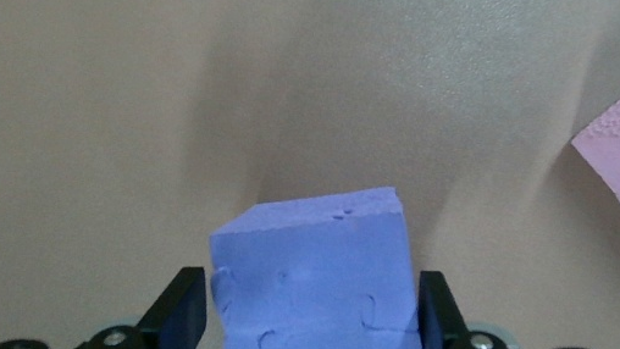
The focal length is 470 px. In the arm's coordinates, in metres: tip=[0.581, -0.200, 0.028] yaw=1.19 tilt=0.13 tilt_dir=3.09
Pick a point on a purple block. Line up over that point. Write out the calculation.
Purple block: at (314, 298)
Where the gripper would land: (312, 303)
Gap right in the image ≈ 0.004 m
Gap up in the image ≈ 0.010 m
Image right, in the arm's axes = (cos(yaw), sin(yaw)) = (cos(1.19), sin(1.19)) = (0.372, 0.928)
Image up, in the arm's axes = (-sin(yaw), cos(yaw)) = (-0.928, 0.372)
Move = gap right * image right + gap up * image up = 0.004 * (0.372, 0.928) + 0.010 * (-0.928, 0.372) = (-0.008, 0.007) m
Goal = tip + move = (0.581, -0.200) + (-0.008, 0.007) = (0.573, -0.193) m
Length of the move = sqrt((-0.008)^2 + 0.007^2) = 0.011 m
Already lined up (within 0.02 m)? 0.011 < 0.02, so yes
